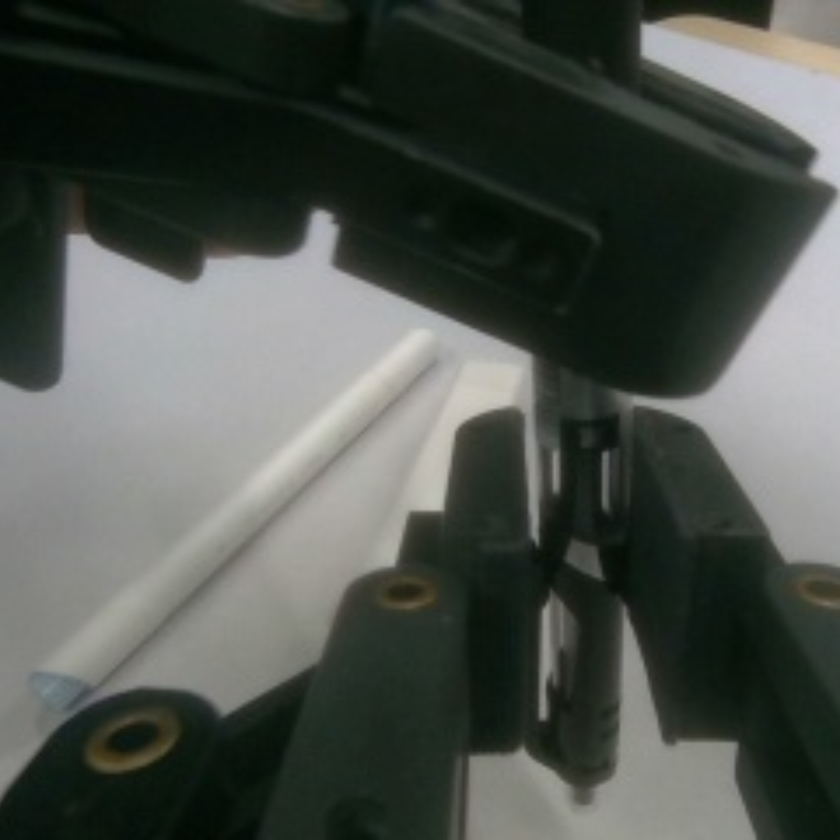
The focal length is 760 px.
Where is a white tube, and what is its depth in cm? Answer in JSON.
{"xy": [117, 628], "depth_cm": 17.6}
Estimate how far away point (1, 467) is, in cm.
23.7
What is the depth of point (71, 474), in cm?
23.1
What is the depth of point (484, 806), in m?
0.15
